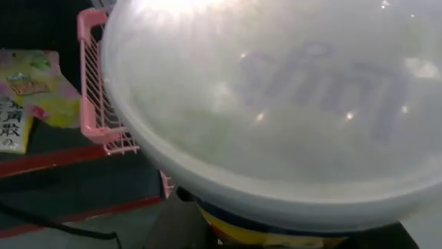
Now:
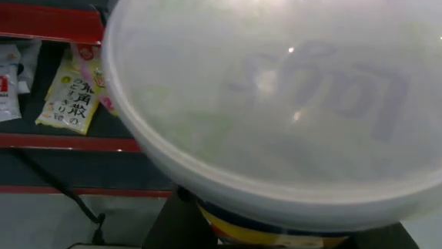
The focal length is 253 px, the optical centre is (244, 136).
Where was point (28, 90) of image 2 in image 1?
out of view
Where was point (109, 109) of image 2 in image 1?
[45, 121]
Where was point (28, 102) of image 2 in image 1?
out of view
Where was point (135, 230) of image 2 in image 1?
[126, 248]
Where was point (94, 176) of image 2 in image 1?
[66, 202]
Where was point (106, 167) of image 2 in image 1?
[77, 190]
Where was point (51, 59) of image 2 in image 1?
out of view
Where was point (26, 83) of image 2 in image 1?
out of view
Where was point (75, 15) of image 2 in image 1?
out of view
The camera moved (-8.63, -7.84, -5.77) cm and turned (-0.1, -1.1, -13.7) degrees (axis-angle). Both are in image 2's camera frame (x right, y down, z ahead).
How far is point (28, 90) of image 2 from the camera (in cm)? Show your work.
Same point in image 1: out of view, so can't triangulate
Depth ≈ 68.4 cm
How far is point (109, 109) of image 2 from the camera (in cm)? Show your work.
Same point in image 1: (45, 121)
Lens distortion: small
Without the rotation = (45, 121) rotated by (0.1, 1.1, 13.7) degrees = (62, 75)
Disparity in x = 62 − 109 = -47 px
Pixels from centre = 62 − 244 = -182 px
Depth = (focal length × move right − pixels from centre × move ahead) / disparity = (253 × (-8.63) − (-182) × (-5.77)) / (-47) = (-2183.39 − 1050.14) / (-47) = -3233.53 / (-47) = 68.8 cm
